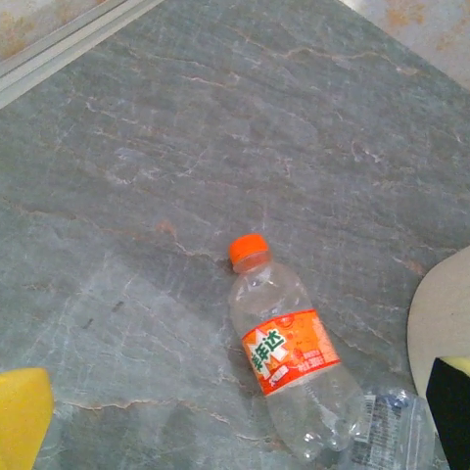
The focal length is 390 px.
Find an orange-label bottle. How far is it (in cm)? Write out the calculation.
Location: (289, 347)
Edge pixels: (252, 365), (325, 331)
Size in pixels = sqrt((325 - 252)^2 + (365 - 331)^2) = 81 px
True size: about 5.5 cm
Distance from the camera = focal length * true size / size in pixels = 390 * 5.5 / 81 = 26.5 cm
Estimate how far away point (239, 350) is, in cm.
29.2
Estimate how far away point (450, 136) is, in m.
0.468
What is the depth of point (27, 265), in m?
0.276
